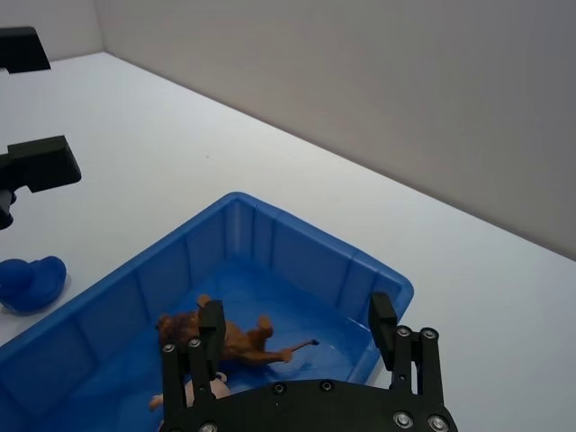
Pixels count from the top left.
* **camera proximity the surface at column 439, row 294 vs the surface at column 149, row 134:** The surface at column 439, row 294.
* **camera proximity the surface at column 383, row 153 vs the surface at column 112, row 319:** The surface at column 112, row 319.
* **camera proximity the surface at column 412, row 95 vs the surface at column 44, row 411:** The surface at column 44, row 411.
* **line length the surface at column 149, row 134 to the surface at column 439, row 294:** 44.1cm.
* **the surface at column 301, row 392 camera distance:** 11.4cm.
* **real distance the surface at column 44, row 411 to the surface at column 301, row 392:** 21.5cm.
* **the surface at column 383, row 153 to the surface at column 112, row 319 dist:** 39.3cm.
